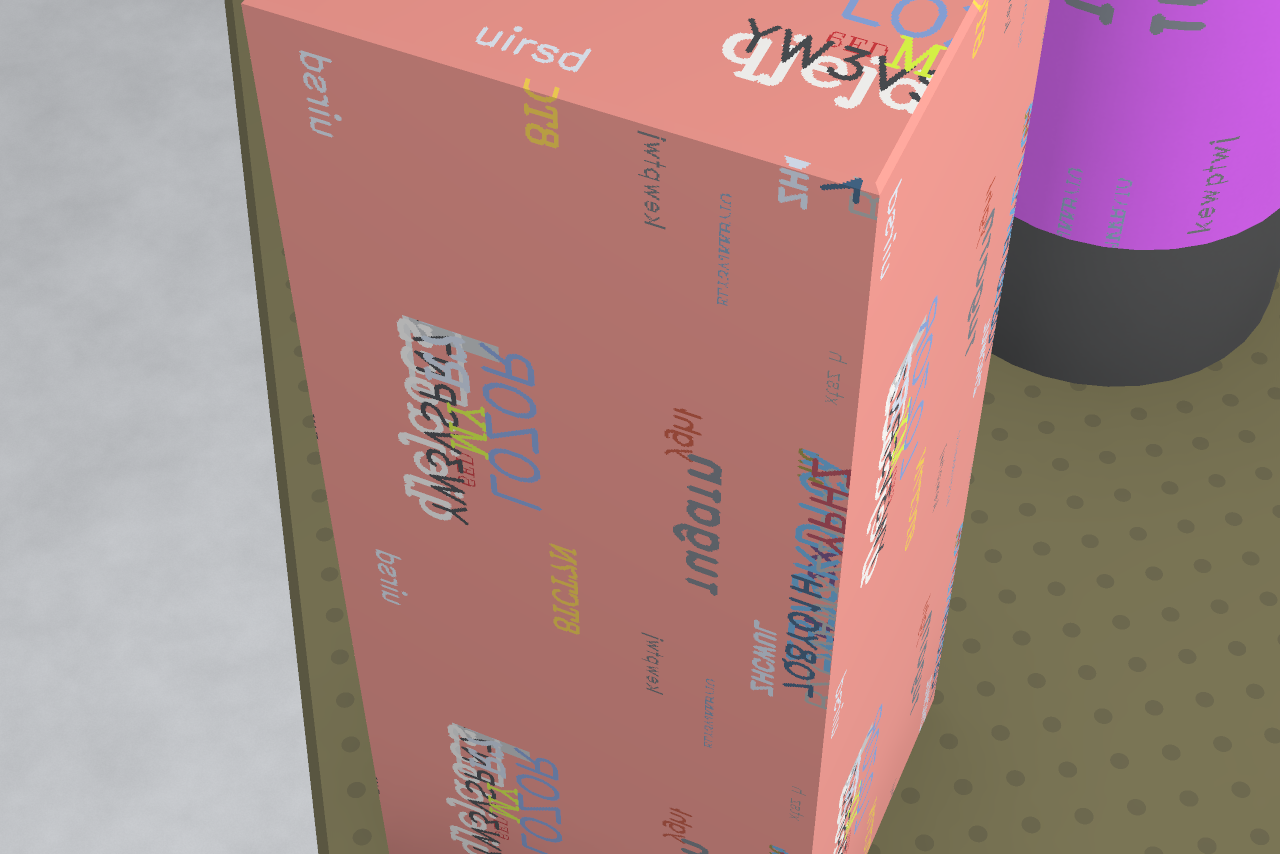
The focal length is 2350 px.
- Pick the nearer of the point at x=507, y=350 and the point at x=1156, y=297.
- The point at x=507, y=350 is closer.
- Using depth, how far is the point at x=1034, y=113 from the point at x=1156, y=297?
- Straight line: 5.0 centimetres.
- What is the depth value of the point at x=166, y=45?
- I'd say 164.5 centimetres.
